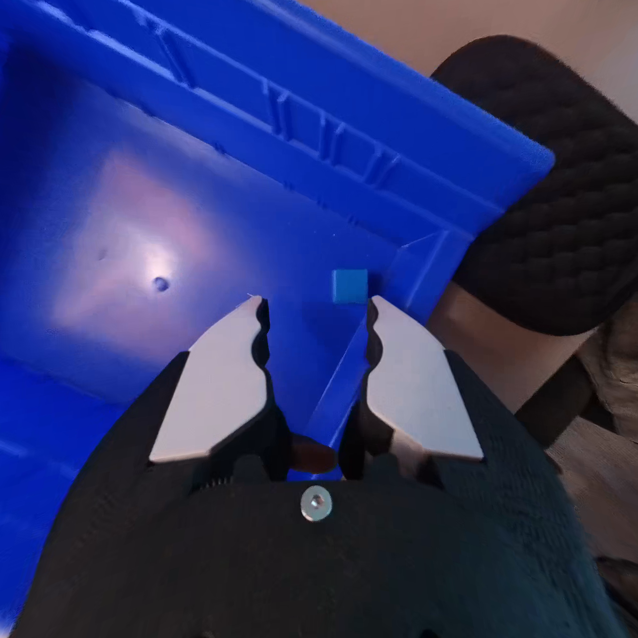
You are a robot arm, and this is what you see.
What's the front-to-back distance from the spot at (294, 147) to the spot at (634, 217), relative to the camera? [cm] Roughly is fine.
Just about 4 centimetres.
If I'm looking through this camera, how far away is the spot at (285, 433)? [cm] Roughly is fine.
Estimated at 17 centimetres.
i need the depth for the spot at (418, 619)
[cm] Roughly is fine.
It's roughly 4 centimetres from the lens.
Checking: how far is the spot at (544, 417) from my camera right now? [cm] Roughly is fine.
It's about 26 centimetres away.
